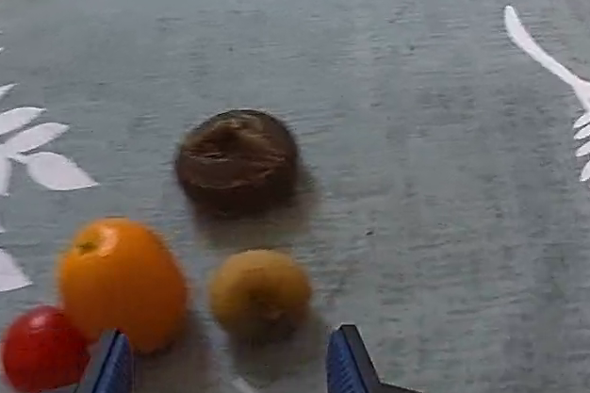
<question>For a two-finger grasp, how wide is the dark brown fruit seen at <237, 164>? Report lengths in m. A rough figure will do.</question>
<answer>0.04 meters</answer>
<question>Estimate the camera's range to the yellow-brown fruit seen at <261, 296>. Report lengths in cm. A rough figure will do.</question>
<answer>15 centimeters</answer>
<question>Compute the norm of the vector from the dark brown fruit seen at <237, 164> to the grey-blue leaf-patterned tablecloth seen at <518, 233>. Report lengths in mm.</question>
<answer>91 millimeters</answer>
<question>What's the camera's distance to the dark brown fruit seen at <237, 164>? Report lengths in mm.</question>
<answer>184 millimeters</answer>
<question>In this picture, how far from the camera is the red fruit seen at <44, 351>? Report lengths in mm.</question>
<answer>153 millimeters</answer>
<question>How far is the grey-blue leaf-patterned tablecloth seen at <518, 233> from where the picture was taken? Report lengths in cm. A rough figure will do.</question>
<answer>16 centimeters</answer>
